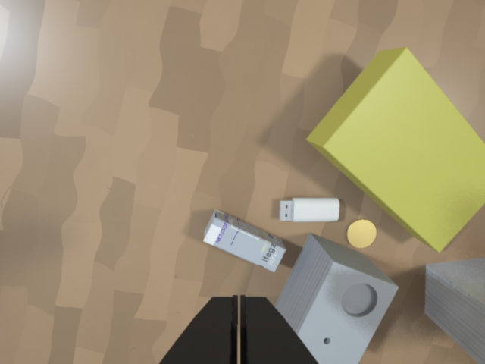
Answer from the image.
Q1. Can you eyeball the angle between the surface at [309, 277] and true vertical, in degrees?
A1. ~0 deg.

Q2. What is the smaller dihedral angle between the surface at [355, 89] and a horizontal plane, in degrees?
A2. ~79 deg.

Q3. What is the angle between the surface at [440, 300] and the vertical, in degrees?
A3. ~0 deg.

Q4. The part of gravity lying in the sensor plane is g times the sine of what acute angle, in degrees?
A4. ~11 deg.

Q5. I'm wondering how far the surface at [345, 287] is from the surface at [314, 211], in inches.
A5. ~2.1 inches.

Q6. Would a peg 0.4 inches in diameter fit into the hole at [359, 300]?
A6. Yes.

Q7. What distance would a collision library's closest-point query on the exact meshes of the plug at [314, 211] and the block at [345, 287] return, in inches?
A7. ~0.4 inches.

